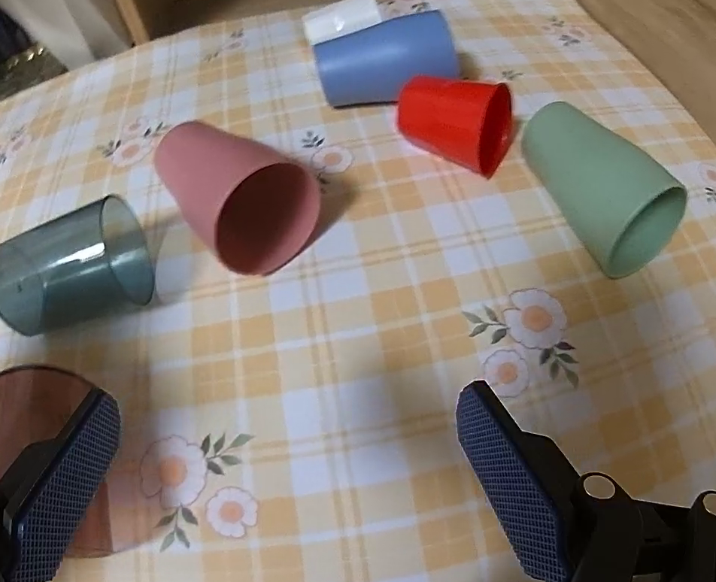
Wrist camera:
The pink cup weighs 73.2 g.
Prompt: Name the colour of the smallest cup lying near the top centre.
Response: The smallest cup there is bright red.

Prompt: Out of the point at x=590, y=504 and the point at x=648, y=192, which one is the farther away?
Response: The point at x=648, y=192.

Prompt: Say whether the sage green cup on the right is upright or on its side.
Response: The sage green cup is lying on its side.

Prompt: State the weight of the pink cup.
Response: 73.2 g

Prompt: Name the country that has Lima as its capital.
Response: Lima is the capital of Peru.

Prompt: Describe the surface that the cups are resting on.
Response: A checked, flower-print tablecloth

